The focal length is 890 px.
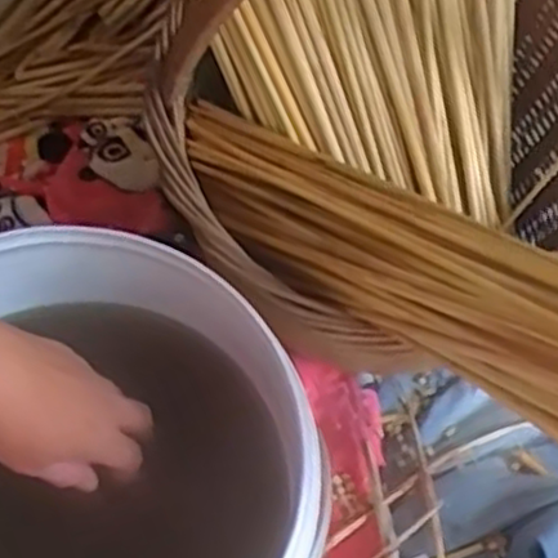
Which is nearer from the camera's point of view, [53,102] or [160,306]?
[160,306]

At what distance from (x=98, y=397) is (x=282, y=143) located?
289 mm

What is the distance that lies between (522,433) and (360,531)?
7.48 inches

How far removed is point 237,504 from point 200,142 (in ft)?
0.987

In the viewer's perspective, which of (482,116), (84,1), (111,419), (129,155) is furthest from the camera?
(84,1)

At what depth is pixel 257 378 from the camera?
1.927 feet

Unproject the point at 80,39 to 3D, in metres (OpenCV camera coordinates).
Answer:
(-0.214, -0.255, 0.999)

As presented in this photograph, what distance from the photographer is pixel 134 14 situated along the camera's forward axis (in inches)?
40.20

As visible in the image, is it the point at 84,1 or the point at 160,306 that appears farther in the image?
the point at 84,1

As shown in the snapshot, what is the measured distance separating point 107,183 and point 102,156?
2.8 centimetres

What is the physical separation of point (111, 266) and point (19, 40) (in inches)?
20.62

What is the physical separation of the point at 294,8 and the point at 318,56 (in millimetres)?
41

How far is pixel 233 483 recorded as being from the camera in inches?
27.83

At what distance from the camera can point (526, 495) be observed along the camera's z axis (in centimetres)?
75.8

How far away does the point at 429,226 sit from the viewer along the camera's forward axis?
2.030 ft

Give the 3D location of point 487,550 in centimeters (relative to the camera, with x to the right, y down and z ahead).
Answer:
(18.1, 23.6, 74.4)

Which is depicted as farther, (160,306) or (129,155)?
(129,155)

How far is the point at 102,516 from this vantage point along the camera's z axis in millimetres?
723

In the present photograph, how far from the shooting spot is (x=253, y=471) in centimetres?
70.2

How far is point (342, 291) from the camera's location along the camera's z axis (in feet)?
2.008

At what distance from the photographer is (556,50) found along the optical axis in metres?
0.836

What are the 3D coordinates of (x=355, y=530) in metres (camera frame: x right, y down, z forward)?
(0.067, 0.222, 0.760)

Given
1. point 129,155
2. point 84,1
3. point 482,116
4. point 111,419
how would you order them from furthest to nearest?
point 84,1
point 129,155
point 482,116
point 111,419
